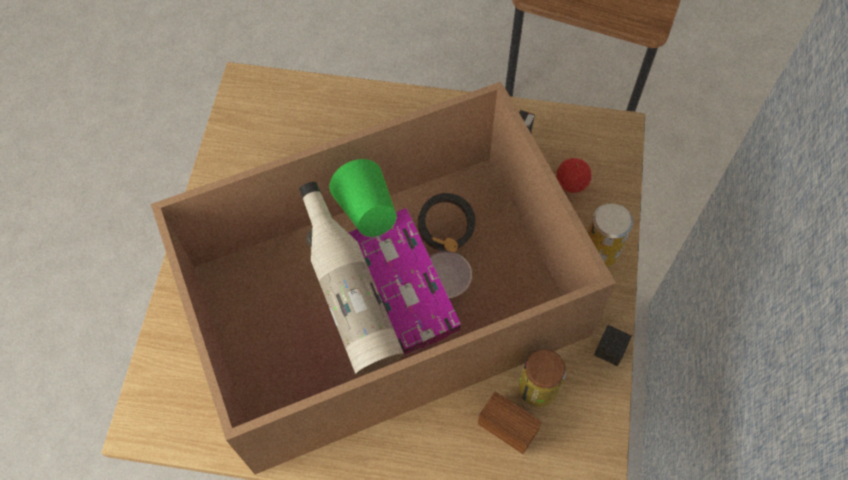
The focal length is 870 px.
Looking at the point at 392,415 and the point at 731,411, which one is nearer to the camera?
the point at 392,415

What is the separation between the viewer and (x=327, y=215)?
1.337 metres

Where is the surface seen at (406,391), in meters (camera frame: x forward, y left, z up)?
(1.332, 0.027, -0.231)

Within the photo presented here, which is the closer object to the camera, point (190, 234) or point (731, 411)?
point (190, 234)

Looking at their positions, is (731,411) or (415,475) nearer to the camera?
(415,475)

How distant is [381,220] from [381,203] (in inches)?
1.24

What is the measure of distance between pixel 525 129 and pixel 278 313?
523 millimetres

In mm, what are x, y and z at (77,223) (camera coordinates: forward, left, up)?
(2617, 1037, 49)

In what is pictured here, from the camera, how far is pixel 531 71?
9.388 ft

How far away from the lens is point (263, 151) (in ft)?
5.447

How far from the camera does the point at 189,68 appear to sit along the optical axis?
113.23 inches

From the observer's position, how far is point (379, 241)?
1378 mm

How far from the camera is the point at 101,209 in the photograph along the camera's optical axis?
2638mm

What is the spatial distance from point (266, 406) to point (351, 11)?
1.872 meters

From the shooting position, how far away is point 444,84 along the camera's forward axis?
2840 millimetres

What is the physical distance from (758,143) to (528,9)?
954mm

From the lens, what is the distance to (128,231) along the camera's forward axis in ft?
8.541

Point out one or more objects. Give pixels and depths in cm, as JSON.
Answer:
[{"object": "cup", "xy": [364, 196], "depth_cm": 134.8}, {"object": "can", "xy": [610, 231], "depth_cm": 144.1}]
